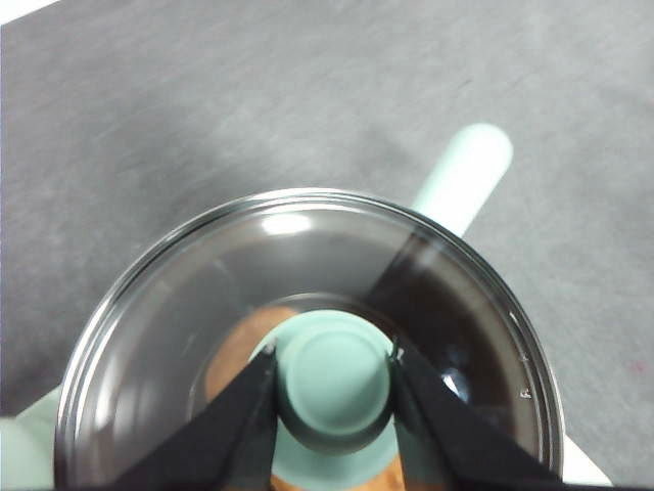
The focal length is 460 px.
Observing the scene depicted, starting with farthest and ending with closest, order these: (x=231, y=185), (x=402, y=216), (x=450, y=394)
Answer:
(x=231, y=185)
(x=402, y=216)
(x=450, y=394)

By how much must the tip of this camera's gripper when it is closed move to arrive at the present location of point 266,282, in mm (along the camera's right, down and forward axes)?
(-28, -15, 61)

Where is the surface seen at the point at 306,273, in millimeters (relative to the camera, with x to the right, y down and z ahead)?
(-12, 11, 187)

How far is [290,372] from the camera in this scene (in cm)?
11.0

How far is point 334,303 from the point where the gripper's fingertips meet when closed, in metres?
0.067

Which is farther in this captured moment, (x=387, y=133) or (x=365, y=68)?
(x=365, y=68)

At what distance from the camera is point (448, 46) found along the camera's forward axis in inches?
16.66

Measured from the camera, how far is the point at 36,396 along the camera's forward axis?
0.912 feet

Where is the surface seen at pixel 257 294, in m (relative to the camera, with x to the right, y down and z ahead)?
(-0.031, 0.019, 0.185)

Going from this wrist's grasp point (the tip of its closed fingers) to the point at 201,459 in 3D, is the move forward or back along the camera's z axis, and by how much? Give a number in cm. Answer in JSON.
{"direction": "back", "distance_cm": 4.9}

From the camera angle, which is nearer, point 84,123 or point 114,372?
point 114,372

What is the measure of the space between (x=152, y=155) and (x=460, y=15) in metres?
0.310

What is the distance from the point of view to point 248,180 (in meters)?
0.350

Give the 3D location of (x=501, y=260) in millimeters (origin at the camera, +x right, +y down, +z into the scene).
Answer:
(122, 10, 340)

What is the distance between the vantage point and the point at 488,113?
0.395m

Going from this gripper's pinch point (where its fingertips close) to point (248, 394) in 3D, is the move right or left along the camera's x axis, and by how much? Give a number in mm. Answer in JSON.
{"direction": "left", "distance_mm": 18}

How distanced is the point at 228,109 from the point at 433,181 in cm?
21.4

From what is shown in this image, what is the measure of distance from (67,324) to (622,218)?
40.5 cm

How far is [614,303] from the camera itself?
0.333 meters

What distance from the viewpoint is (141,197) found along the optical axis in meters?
0.337

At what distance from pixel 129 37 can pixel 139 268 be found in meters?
0.316

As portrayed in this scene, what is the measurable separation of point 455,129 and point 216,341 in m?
0.286

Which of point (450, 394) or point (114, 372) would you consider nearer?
point (450, 394)

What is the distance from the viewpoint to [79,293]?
0.305 meters

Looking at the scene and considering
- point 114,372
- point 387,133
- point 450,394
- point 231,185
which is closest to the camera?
point 450,394

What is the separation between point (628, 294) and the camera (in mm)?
336

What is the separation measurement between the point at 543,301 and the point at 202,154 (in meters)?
0.272
